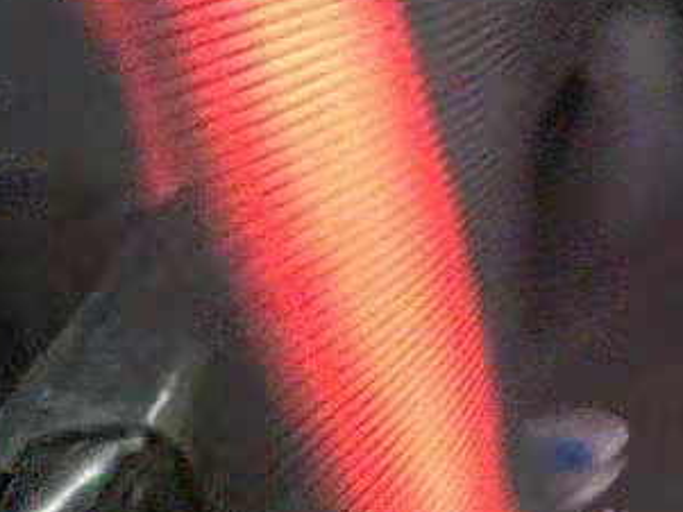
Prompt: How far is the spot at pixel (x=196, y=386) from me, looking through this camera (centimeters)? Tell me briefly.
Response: The spot at pixel (x=196, y=386) sits 6.5 cm from the camera.

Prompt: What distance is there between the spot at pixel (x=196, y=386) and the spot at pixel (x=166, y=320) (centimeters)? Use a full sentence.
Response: The real-world distance between the spot at pixel (x=196, y=386) and the spot at pixel (x=166, y=320) is approximately 0.5 cm.

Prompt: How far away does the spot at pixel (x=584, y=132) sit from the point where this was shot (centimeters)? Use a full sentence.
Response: The spot at pixel (x=584, y=132) appears at a camera distance of 10.3 cm.

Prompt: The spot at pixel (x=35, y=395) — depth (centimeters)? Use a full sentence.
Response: From where the picture was taken, the spot at pixel (x=35, y=395) is about 6.3 cm away.

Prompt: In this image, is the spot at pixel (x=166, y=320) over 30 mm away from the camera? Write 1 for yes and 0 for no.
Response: 1

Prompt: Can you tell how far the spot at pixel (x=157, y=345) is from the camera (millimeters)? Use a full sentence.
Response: From the lens, the spot at pixel (x=157, y=345) is about 65 mm away.

